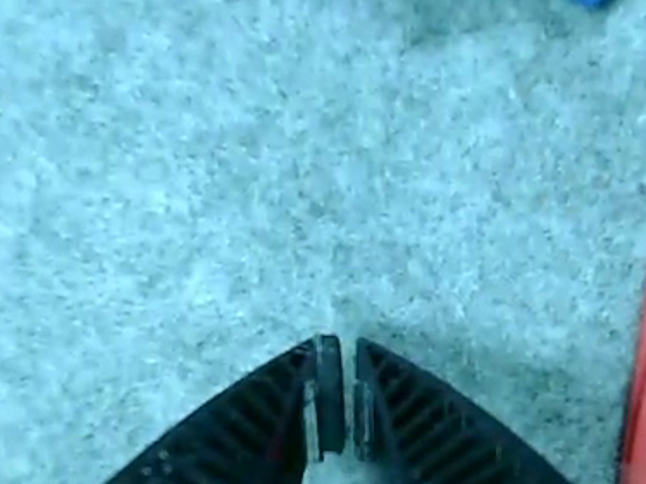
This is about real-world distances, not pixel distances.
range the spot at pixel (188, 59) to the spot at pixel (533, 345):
0.070 m
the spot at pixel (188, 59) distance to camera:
0.125 m
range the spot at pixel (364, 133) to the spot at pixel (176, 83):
0.031 m
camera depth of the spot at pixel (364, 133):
0.122 m
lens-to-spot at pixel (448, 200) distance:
0.121 m
